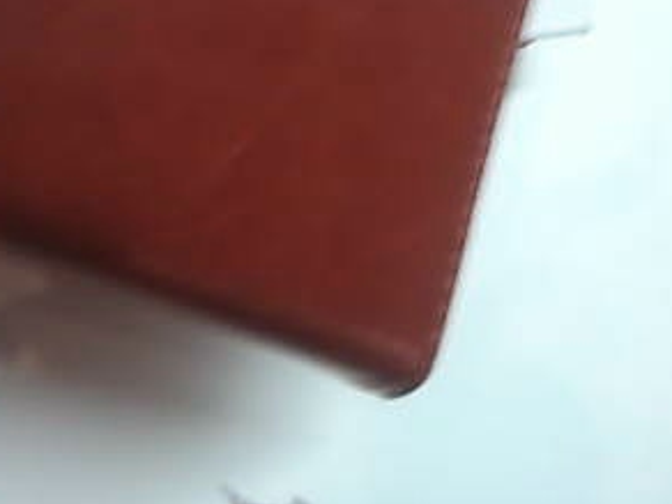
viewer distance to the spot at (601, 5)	265 mm
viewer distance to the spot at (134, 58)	128 mm
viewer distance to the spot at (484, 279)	238 mm
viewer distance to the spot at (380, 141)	155 mm
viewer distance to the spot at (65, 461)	176 mm
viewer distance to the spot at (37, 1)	120 mm
